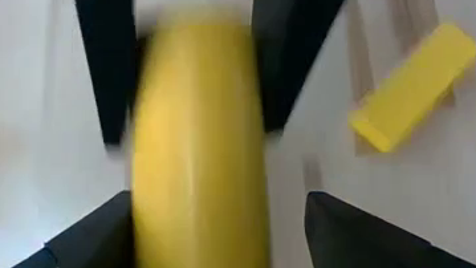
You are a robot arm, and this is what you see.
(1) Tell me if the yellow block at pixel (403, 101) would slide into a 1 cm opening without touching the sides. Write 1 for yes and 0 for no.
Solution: 0
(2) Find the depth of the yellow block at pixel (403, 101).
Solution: 8.3 in
